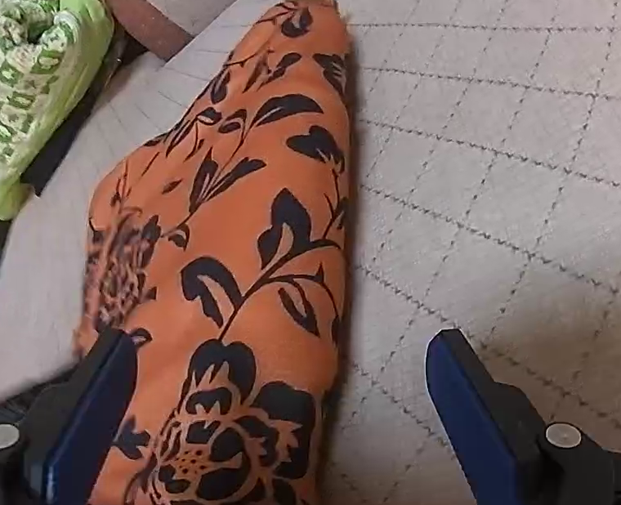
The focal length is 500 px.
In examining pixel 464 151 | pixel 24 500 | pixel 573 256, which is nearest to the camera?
pixel 24 500

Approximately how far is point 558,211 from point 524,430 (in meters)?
0.090

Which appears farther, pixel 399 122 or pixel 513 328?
pixel 399 122

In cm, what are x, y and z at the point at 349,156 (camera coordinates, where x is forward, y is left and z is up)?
(23.1, -1.8, 4.4)

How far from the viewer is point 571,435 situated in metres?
0.076

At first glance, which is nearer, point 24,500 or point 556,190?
point 24,500

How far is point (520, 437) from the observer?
0.253 ft

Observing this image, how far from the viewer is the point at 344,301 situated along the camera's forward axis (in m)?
0.200

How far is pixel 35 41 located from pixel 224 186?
59.2cm

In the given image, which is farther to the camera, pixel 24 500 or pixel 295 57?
pixel 295 57

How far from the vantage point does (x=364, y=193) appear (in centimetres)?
21.8

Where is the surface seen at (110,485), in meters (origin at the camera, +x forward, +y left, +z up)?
(0.168, 0.073, -0.091)

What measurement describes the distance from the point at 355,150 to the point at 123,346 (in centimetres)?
16.1

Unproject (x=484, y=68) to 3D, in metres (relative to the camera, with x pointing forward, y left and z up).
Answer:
(0.196, -0.076, 0.076)

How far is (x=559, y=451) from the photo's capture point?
0.237ft

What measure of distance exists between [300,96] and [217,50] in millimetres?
261

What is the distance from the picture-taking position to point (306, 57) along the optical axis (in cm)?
24.2

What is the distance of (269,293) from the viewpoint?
0.591 feet

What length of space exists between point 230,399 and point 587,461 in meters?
0.114

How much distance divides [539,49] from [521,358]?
0.396 ft

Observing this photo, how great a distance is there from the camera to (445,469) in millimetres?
142

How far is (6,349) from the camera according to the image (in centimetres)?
45.6

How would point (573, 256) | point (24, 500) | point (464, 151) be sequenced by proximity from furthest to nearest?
point (464, 151)
point (573, 256)
point (24, 500)
